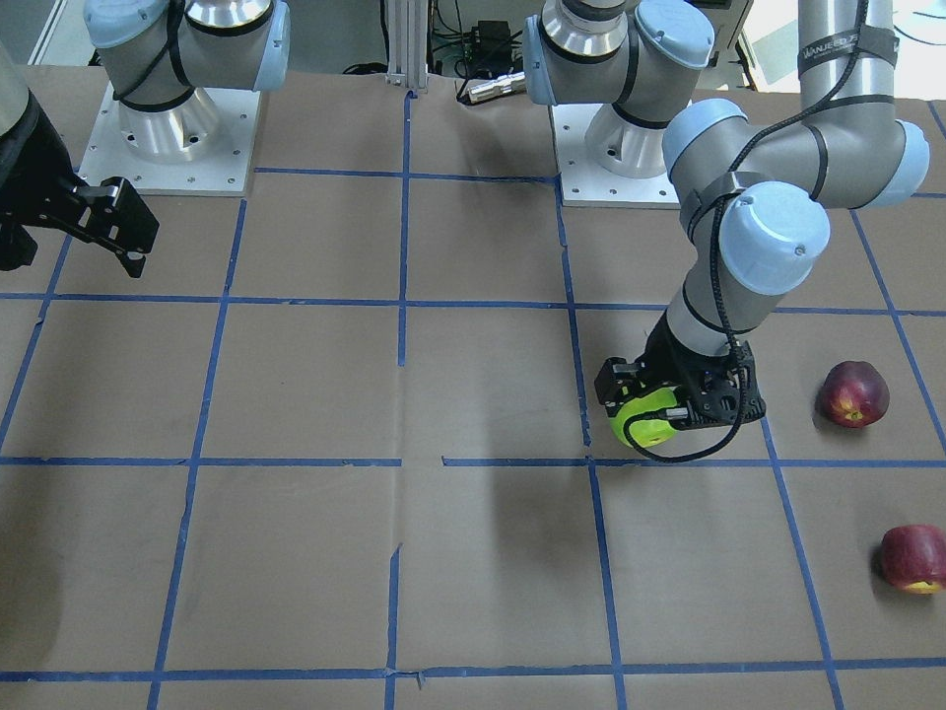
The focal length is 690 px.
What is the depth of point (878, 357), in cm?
96.1
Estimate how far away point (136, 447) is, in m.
0.844
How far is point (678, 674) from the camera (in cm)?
74.6
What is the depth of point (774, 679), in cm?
74.8
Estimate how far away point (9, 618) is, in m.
0.742
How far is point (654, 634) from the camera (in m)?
0.769
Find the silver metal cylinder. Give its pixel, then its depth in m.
(495, 87), 1.177 m
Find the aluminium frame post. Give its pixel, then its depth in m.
(406, 29), 1.099 m
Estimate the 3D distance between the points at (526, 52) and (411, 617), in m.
0.747
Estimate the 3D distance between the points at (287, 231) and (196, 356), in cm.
23.9
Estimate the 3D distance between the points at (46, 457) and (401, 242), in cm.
54.5
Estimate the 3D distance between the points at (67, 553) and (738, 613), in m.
0.765
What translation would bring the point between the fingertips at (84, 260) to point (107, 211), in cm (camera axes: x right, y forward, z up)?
6.7, -9.2, 2.1
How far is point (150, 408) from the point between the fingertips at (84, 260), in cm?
33.4
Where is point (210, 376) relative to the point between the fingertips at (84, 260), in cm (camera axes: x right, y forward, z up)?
-0.9, 32.4, -10.5
